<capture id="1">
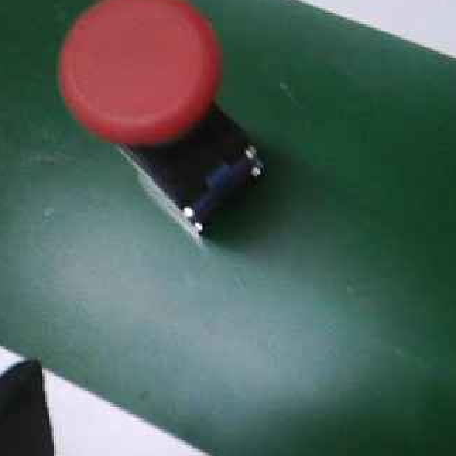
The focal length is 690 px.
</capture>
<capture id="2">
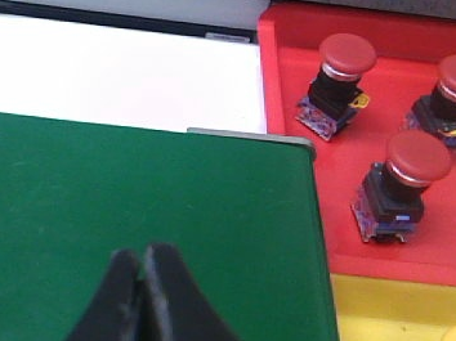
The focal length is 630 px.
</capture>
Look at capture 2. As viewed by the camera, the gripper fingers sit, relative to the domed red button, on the left.
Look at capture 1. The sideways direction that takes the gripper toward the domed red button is left.
